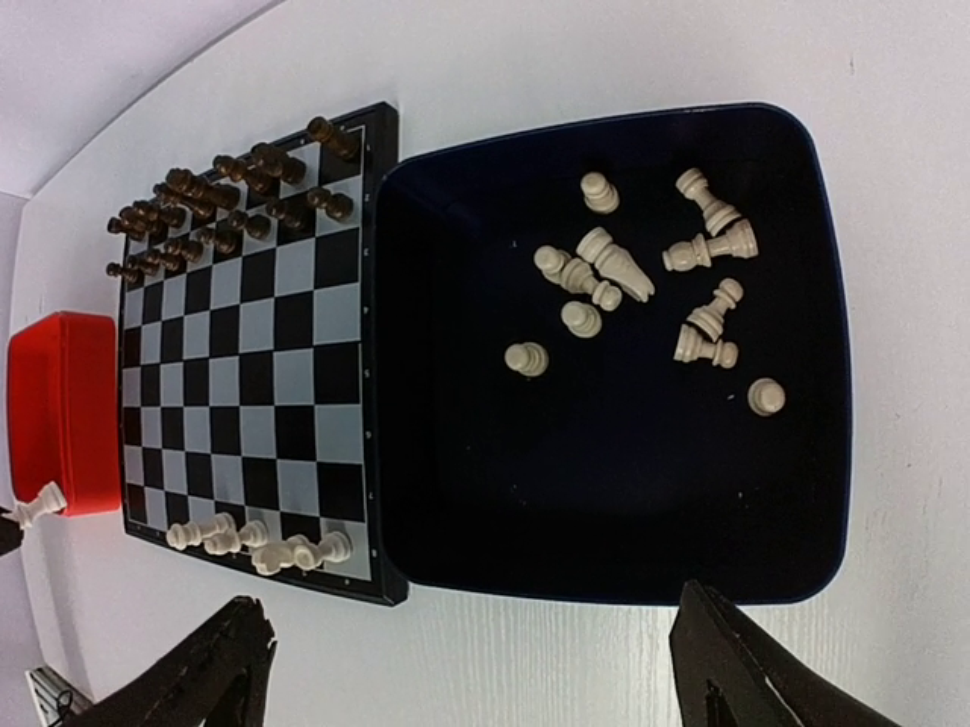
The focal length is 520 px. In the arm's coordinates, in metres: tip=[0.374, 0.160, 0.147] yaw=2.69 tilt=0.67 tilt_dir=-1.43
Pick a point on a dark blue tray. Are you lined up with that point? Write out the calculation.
Dark blue tray: pixel (614, 477)
Spot straight below the gripper: (601, 499)
Offset right in the image ≈ 0.006 m
Offset up in the image ≈ 0.011 m
Image right, in the arm's axes = (cos(yaw), sin(yaw)) = (cos(2.69), sin(2.69)) = (-0.900, 0.436)
Image up, in the arm's axes = (-sin(yaw), cos(yaw)) = (-0.436, -0.900)
Move = offset right * image right + offset up * image up = 0.006 * (-0.900, 0.436) + 0.011 * (-0.436, -0.900) = (-0.010, -0.007) m
New position = tip + move = (0.374, 0.160) + (-0.010, -0.007) = (0.364, 0.153) m
Length of the move = sqrt((-0.010)^2 + (-0.007)^2) = 0.012 m
Lined up (within 0.02 m)? 0.012 < 0.02, so yes
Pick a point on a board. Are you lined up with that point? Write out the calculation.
Board: pixel (247, 405)
Spot straight below the gripper: (601, 499)
Offset right in the image ≈ -0.209 m
Offset up in the image ≈ 0.045 m
Image right, in the arm's axes = (cos(yaw), sin(yaw)) = (cos(2.69), sin(2.69)) = (-0.900, 0.436)
Image up, in the arm's axes = (-sin(yaw), cos(yaw)) = (-0.436, -0.900)
Move = offset right * image right + offset up * image up = -0.209 * (-0.900, 0.436) + 0.045 * (-0.436, -0.900) = (0.168, -0.132) m
New position = tip + move = (0.374, 0.160) + (0.168, -0.132) = (0.542, 0.028) m
Length of the move = sqrt(0.168^2 + (-0.132)^2) = 0.214 m
Lined up (within 0.02 m)? 0.214 >= 0.02, so no
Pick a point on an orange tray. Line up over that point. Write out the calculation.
Orange tray: pixel (62, 394)
Spot straight below the gripper: (601, 499)
Offset right in the image ≈ -0.420 m
Offset up in the image ≈ 0.052 m
Image right, in the arm's axes = (cos(yaw), sin(yaw)) = (cos(2.69), sin(2.69)) = (-0.900, 0.436)
Image up, in the arm's axes = (-sin(yaw), cos(yaw)) = (-0.436, -0.900)
Move = offset right * image right + offset up * image up = -0.420 * (-0.900, 0.436) + 0.052 * (-0.436, -0.900) = (0.355, -0.230) m
New position = tip + move = (0.374, 0.160) + (0.355, -0.230) = (0.729, -0.070) m
Length of the move = sqrt(0.355^2 + (-0.230)^2) = 0.423 m
Lined up before moving (within 0.02 m)? 0.423 >= 0.02, so no
